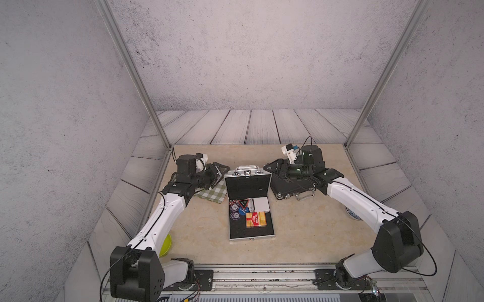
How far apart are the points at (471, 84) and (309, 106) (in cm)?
59.8
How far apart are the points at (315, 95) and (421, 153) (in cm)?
52.0
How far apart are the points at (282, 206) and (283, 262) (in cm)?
25.2
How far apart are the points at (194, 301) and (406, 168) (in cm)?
101.1
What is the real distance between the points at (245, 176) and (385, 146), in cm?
72.1
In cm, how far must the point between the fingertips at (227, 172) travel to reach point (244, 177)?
7.3
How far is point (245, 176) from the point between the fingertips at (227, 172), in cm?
7.7
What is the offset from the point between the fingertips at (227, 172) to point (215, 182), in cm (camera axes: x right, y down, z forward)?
-3.8, 3.1, -8.2
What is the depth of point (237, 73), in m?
0.923
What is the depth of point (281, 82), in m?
0.957
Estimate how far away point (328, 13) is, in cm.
74.6
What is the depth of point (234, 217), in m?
0.892
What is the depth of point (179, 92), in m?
0.991
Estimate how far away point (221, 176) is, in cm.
71.0
